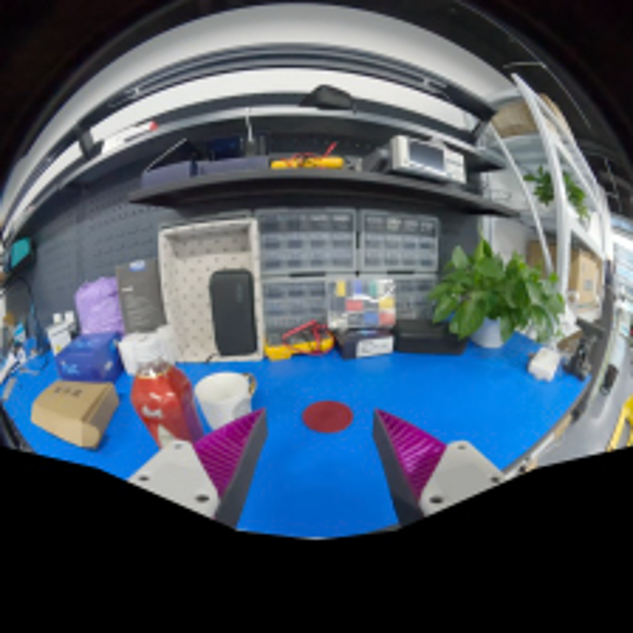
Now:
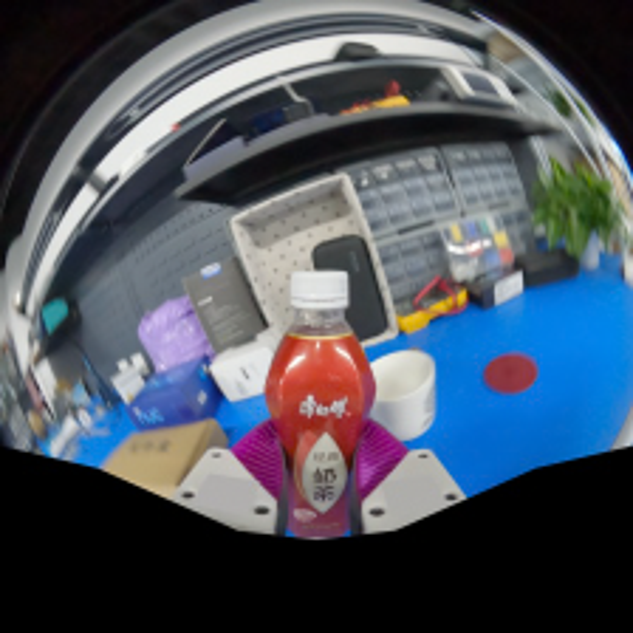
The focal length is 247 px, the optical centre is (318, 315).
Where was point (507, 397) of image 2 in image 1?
[311, 432]
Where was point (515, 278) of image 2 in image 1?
[385, 340]
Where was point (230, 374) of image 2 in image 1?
[131, 353]
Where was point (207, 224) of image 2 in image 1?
[150, 218]
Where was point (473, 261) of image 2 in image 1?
[350, 315]
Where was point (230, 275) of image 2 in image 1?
[150, 274]
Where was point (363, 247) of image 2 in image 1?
[249, 283]
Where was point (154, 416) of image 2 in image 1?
[72, 370]
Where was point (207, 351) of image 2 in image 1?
[120, 329]
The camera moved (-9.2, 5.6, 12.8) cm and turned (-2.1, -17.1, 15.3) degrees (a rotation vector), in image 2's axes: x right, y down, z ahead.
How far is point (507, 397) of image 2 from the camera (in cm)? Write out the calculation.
In image 1: (311, 432)
Lens distortion: too large to triangulate
Estimated depth ≈ 22.8 cm
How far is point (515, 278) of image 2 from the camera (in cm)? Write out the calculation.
In image 1: (385, 340)
Lens distortion: too large to triangulate
Estimated depth ≈ 41.7 cm
